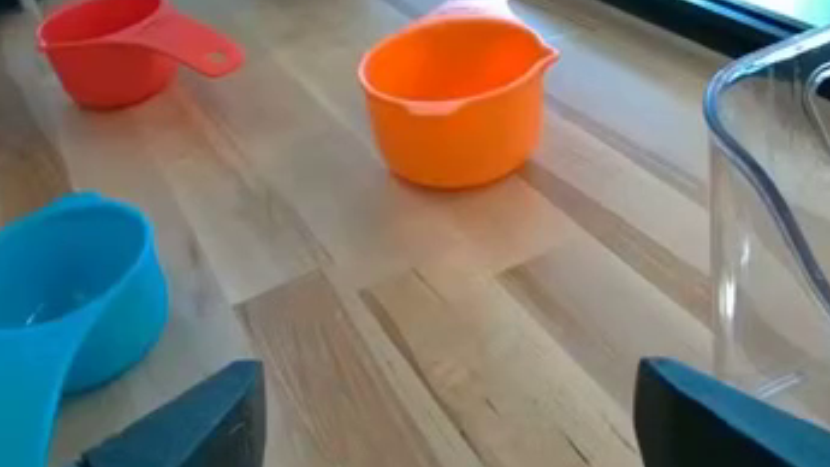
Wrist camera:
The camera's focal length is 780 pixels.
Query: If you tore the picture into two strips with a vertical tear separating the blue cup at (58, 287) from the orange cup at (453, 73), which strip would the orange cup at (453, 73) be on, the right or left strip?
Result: right
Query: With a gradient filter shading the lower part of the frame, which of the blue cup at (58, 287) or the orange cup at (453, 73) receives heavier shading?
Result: the blue cup
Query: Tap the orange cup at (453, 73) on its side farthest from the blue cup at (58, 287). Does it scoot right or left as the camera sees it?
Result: left
